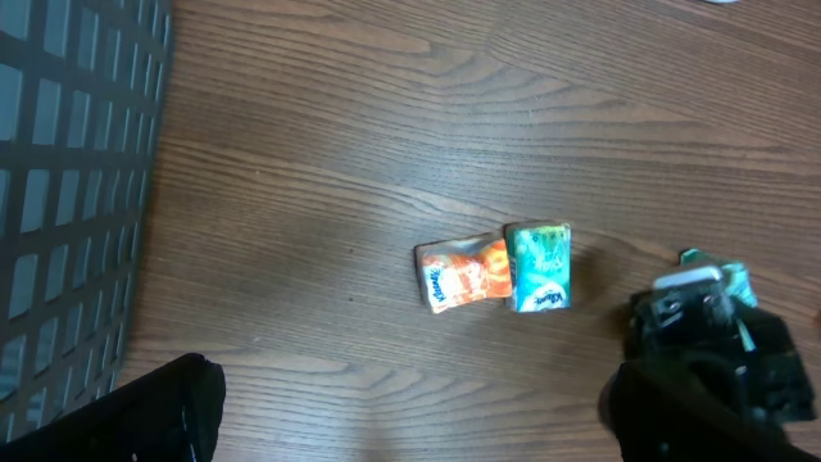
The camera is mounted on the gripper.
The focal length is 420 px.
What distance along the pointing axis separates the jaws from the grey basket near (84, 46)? About 5.2 inches
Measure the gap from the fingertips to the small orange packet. About 9.8 inches
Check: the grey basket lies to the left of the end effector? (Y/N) Y
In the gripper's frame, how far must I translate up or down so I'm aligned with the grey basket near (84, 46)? 2.6 inches up
